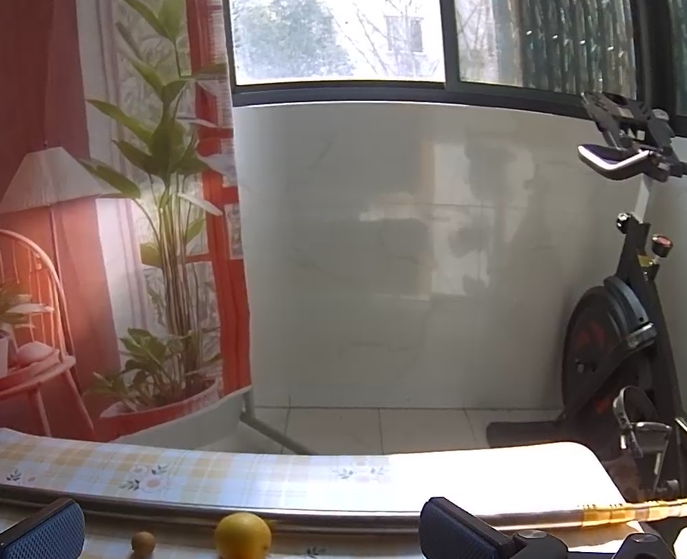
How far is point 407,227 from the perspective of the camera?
1.545m

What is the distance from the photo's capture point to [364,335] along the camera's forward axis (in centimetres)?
163.2

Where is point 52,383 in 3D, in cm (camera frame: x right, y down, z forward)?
(-65.0, 21.6, 101.3)

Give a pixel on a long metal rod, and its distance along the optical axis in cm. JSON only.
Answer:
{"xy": [345, 519], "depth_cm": 50.8}

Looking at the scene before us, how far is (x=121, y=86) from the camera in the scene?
1.027 m

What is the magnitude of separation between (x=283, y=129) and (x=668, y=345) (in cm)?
115.0

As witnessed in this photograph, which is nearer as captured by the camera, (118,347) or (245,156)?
(118,347)

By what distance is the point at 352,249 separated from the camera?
1.556 meters

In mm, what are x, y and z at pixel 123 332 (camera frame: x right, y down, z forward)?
(-515, 116, 1137)

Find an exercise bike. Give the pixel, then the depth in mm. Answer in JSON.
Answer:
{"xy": [621, 327], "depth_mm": 1169}

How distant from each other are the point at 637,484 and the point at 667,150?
0.776 m

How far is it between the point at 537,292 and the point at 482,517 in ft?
3.947

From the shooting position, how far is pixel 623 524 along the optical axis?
19.92 inches

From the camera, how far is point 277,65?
154.4cm

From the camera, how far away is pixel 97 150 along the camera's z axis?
1.014 meters

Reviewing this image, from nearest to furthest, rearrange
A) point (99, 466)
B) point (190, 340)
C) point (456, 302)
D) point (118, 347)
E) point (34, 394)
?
point (99, 466) < point (34, 394) < point (118, 347) < point (190, 340) < point (456, 302)

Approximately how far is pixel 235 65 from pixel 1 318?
1057 mm

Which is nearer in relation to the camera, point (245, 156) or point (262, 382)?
point (245, 156)

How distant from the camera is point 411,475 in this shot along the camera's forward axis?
0.628m
